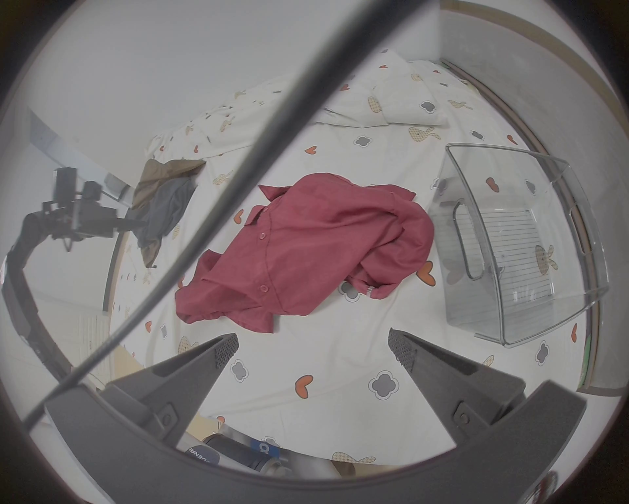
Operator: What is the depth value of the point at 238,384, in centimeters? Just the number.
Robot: 28.0
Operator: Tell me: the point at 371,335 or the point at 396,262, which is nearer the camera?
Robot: point at 396,262
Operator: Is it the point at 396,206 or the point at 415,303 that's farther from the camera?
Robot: point at 415,303
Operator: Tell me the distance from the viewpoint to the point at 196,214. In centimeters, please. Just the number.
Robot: 49.2
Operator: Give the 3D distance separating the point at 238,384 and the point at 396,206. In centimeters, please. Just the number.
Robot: 42.6
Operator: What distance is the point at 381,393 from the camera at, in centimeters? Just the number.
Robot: 21.1
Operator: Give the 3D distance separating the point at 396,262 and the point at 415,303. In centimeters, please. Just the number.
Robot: 9.5
